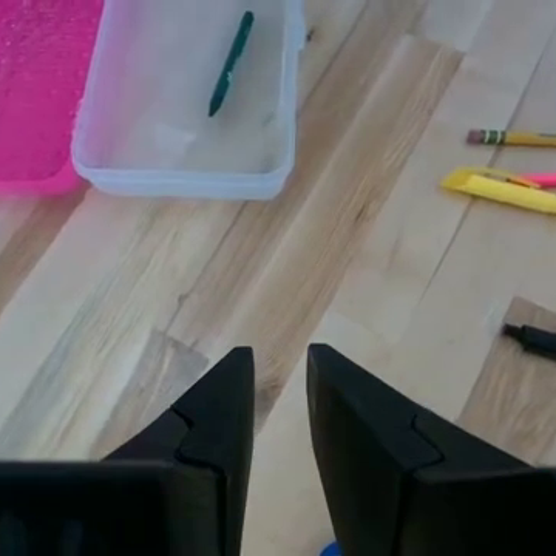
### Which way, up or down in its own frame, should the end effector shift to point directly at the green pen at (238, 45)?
up

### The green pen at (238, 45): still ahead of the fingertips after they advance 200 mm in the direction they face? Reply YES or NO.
YES

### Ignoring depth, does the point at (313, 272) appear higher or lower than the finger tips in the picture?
higher

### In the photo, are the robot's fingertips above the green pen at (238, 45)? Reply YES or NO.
NO

